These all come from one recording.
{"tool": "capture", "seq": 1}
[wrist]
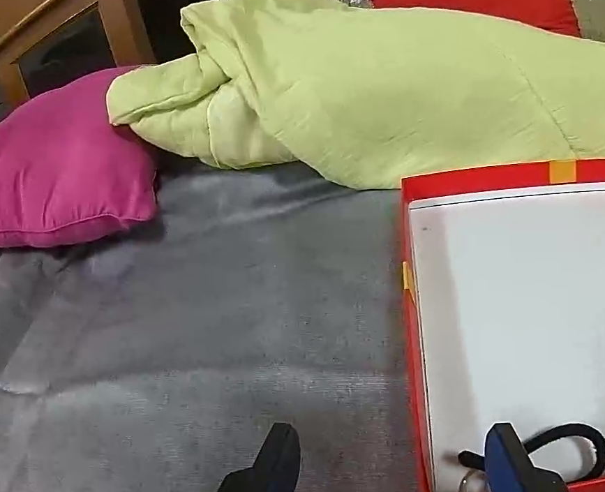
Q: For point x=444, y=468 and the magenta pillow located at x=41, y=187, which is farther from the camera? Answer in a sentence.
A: The magenta pillow located at x=41, y=187 is further.
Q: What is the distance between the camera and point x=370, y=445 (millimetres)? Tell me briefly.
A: Roughly 194 mm from the viewpoint.
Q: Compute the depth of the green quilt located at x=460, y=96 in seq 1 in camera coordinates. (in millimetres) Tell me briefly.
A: Close to 350 mm.
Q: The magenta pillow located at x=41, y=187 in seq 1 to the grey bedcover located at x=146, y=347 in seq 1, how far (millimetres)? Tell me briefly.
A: Just about 276 mm.
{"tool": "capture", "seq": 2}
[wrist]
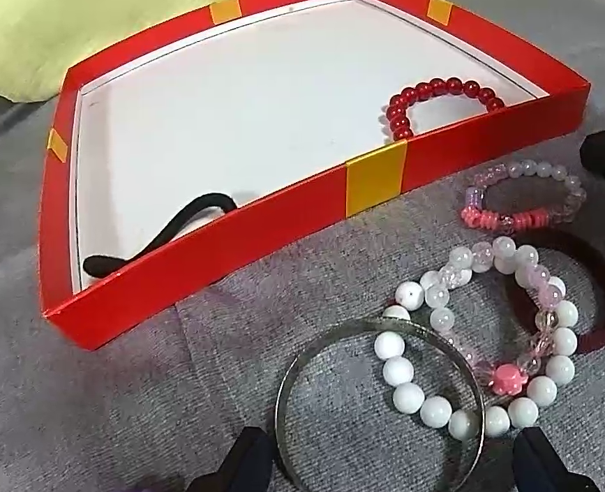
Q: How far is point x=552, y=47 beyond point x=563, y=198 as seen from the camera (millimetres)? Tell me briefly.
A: Close to 114 mm.
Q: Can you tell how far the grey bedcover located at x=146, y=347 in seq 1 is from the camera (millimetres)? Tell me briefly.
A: Around 316 mm.
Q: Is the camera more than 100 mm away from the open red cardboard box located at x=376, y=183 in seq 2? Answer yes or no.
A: Yes.
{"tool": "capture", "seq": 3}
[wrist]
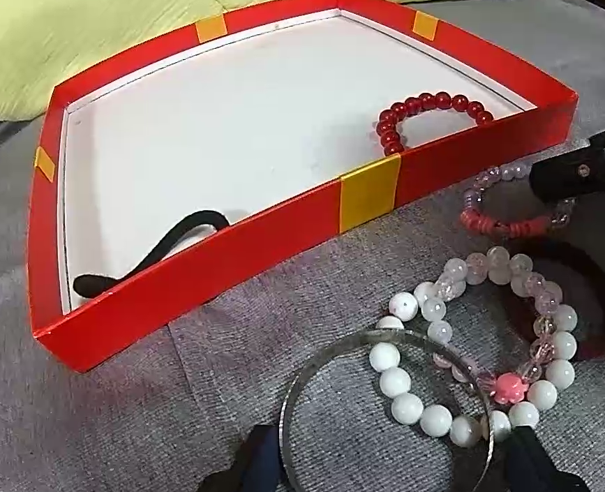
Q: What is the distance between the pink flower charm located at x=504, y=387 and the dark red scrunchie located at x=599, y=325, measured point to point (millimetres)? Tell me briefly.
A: Around 52 mm, point to point.
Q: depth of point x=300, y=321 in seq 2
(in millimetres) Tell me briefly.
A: 147 mm or so.
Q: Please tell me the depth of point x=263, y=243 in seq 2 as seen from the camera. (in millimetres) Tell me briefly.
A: Depth: 164 mm.
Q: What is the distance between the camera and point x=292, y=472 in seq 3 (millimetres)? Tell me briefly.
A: Approximately 114 mm.
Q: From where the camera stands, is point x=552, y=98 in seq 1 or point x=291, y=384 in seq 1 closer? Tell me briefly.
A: Point x=291, y=384 in seq 1.
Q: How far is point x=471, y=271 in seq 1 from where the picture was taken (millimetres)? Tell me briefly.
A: 271 mm or so.
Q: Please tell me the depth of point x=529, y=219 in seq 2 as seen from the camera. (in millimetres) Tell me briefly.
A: Around 152 mm.
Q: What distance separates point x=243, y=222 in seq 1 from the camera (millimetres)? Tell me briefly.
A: Approximately 459 mm.
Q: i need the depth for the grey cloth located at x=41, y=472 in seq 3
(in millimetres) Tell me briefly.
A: Approximately 122 mm.
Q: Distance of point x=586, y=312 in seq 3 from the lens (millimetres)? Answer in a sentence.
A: It's roughly 132 mm from the lens.
